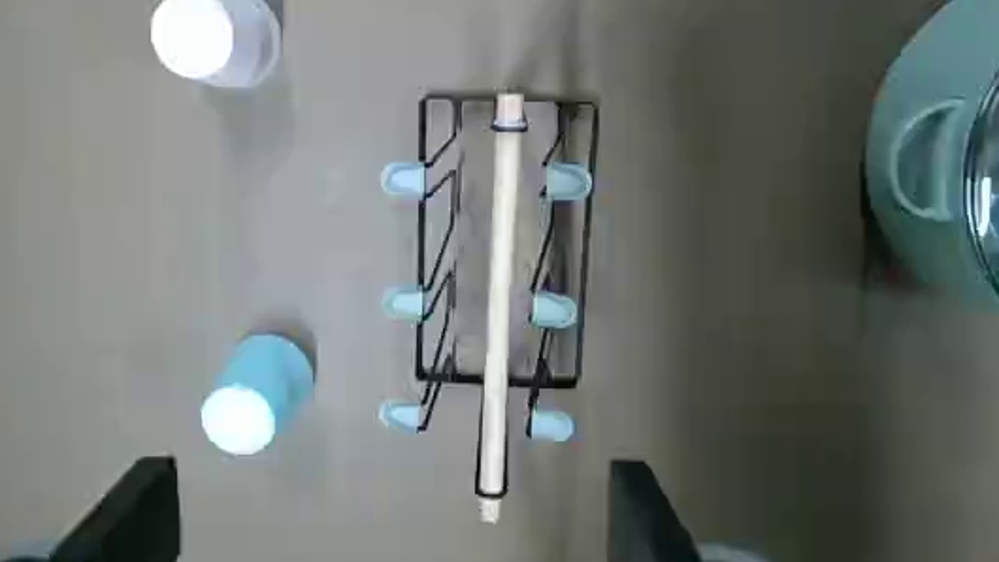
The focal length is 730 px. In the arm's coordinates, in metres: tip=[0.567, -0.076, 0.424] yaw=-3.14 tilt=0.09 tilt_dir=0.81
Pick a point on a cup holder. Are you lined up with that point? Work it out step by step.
Cup holder: pixel (500, 261)
Where the gripper would land: (468, 194)
Error right in the picture ≈ 0.023 m
Error up in the picture ≈ -0.011 m
Picture right, in the arm's axes = (cos(yaw), sin(yaw)) = (cos(-3.14), sin(-3.14)) = (-1.000, -0.002)
Picture up, in the arm's axes = (-sin(yaw), cos(yaw)) = (0.002, -1.000)
Move = error right × picture right + error up × picture up = 0.023 × (-1.000, -0.002) + (-0.011) × (0.002, -1.000) = (-0.023, 0.011) m
New position = tip + move = (0.567, -0.076) + (-0.023, 0.011) = (0.544, -0.065) m
Distance to move = √((-0.023)² + 0.011²) = 0.025 m
Lined up (within 0.02 m)? 0.025 ≥ 0.02, so no
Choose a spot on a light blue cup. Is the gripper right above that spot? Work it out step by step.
Light blue cup: pixel (261, 393)
Where the gripper would land: (468, 194)
Error right in the picture ≈ -0.147 m
Error up in the picture ≈ -0.134 m
Picture right, in the arm's axes = (cos(yaw), sin(yaw)) = (cos(-3.14), sin(-3.14)) = (-1.000, -0.002)
Picture up, in the arm's axes = (-sin(yaw), cos(yaw)) = (0.002, -1.000)
Move = error right × picture right + error up × picture up = -0.147 × (-1.000, -0.002) + (-0.134) × (0.002, -1.000) = (0.147, 0.134) m
New position = tip + move = (0.567, -0.076) + (0.147, 0.134) = (0.714, 0.058) m
Distance to move = √(0.147² + 0.134²) = 0.199 m
Lined up (within 0.02 m)? 0.199 ≥ 0.02, so no
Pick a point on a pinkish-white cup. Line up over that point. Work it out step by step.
Pinkish-white cup: pixel (217, 36)
Where the gripper would land: (468, 194)
Error right in the picture ≈ -0.165 m
Error up in the picture ≈ 0.116 m
Picture right, in the arm's axes = (cos(yaw), sin(yaw)) = (cos(-3.14), sin(-3.14)) = (-1.000, -0.002)
Picture up, in the arm's axes = (-sin(yaw), cos(yaw)) = (0.002, -1.000)
Move = error right × picture right + error up × picture up = -0.165 × (-1.000, -0.002) + 0.116 × (0.002, -1.000) = (0.165, -0.116) m
New position = tip + move = (0.567, -0.076) + (0.165, -0.116) = (0.732, -0.192) m
Distance to move = √(0.165² + (-0.116)²) = 0.202 m
Already lined up (within 0.02 m)? 0.202 ≥ 0.02, so no
